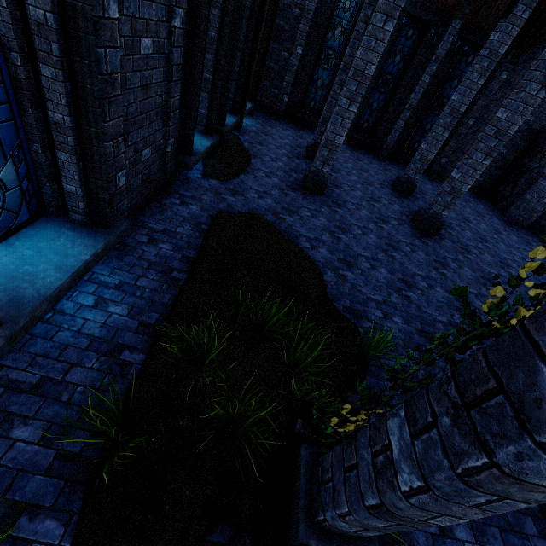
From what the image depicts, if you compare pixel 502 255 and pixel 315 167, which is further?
pixel 502 255

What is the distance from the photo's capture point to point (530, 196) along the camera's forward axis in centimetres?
1261

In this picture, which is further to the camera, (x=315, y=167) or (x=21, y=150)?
(x=315, y=167)

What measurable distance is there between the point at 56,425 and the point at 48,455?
0.24 metres

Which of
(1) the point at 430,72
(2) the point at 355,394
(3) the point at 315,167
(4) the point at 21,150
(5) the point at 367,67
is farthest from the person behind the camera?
(1) the point at 430,72

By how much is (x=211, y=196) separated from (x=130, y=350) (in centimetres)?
419

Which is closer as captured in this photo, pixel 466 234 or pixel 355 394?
pixel 355 394

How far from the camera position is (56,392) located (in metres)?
2.74

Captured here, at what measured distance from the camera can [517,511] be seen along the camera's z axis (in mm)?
3285

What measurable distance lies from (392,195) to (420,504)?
35.8 feet

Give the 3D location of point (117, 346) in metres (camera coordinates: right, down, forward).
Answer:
(-1.86, 0.88, 3.26)

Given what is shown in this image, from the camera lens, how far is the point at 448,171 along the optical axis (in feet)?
49.3

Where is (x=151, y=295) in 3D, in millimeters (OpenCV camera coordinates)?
(-1749, 325, 3928)

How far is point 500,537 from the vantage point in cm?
302

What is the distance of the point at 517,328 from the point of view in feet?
3.75

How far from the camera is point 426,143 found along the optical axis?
10.1 metres

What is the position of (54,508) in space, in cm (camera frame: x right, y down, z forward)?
(-175, 189, 218)

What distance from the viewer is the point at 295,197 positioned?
785cm

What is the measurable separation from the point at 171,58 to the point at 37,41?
2.60 meters

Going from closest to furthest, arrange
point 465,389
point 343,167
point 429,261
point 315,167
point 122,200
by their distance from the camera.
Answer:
point 465,389
point 122,200
point 429,261
point 315,167
point 343,167

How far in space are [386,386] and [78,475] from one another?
3.74 m

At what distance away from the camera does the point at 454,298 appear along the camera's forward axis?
6465 mm

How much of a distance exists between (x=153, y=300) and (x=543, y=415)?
394cm
